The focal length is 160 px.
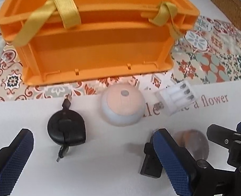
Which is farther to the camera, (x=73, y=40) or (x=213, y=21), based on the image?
(x=213, y=21)

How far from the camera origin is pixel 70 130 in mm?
214

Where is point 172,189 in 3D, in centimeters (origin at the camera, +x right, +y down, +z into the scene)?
(8.6, 14.2, 21.7)

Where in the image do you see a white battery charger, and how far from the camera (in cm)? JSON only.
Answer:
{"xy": [176, 97], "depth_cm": 29.2}

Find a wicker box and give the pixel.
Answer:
(234,8)

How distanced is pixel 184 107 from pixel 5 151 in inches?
11.27

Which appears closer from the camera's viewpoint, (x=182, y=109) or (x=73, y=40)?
(x=73, y=40)

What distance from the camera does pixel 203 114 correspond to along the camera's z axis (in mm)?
294

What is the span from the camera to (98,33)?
209 millimetres

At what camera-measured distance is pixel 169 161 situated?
0.09 m

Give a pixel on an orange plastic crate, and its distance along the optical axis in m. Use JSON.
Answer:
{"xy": [95, 27], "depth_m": 0.189}

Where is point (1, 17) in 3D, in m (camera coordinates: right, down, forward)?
(-0.139, -0.096, 0.139)

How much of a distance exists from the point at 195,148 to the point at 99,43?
0.715 ft

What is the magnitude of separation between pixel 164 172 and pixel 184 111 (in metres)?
0.12

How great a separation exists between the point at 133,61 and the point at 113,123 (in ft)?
0.39

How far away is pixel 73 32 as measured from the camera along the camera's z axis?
19.4 cm

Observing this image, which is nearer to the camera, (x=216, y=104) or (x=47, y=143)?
(x=47, y=143)

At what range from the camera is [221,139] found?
0.14 metres

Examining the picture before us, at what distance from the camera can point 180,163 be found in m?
0.08

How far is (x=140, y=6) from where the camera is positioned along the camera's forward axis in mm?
181

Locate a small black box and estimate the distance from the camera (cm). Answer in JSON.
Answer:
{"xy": [151, 162], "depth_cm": 21.5}

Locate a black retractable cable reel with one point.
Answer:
(67,129)
